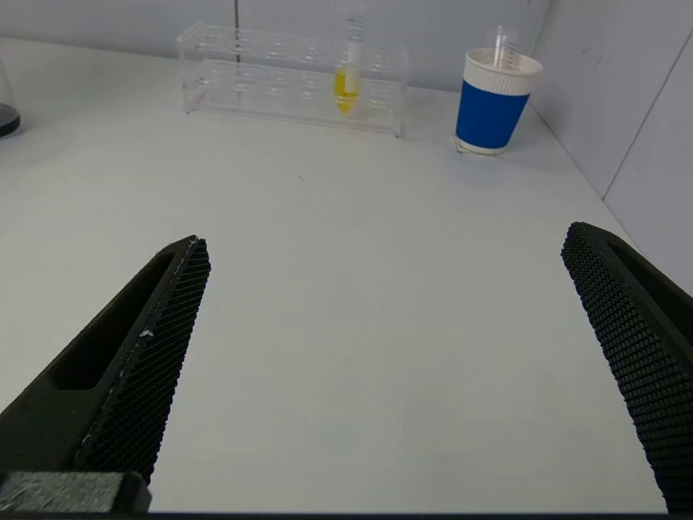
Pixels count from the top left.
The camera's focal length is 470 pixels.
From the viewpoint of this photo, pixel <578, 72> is 0.53 metres away.
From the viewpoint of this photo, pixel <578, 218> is 0.43 metres away.
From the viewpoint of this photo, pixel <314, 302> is 0.30 metres away.
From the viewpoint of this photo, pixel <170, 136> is 0.46 metres away.
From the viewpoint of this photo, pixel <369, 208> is 0.40 metres away.
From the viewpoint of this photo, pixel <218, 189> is 0.39 metres away.
